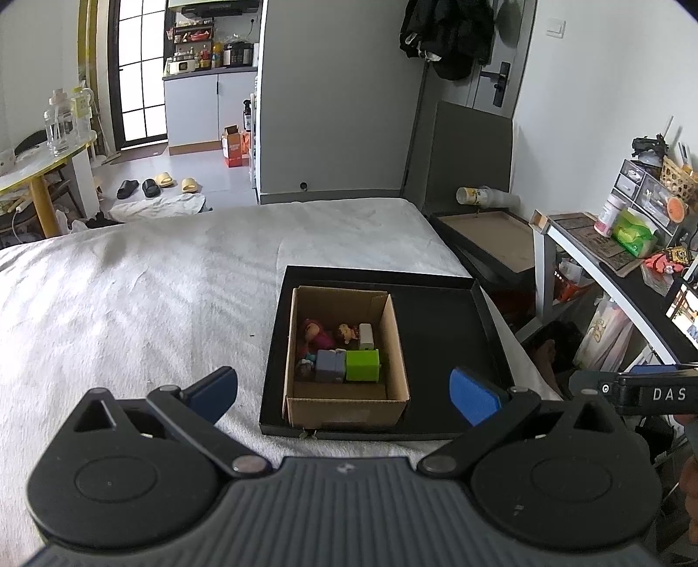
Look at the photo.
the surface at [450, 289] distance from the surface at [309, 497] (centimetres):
57.1
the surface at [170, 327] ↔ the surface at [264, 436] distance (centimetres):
25.6
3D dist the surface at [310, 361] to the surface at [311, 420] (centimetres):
9.1
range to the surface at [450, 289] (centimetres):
56.4
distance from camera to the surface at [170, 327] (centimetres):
40.2
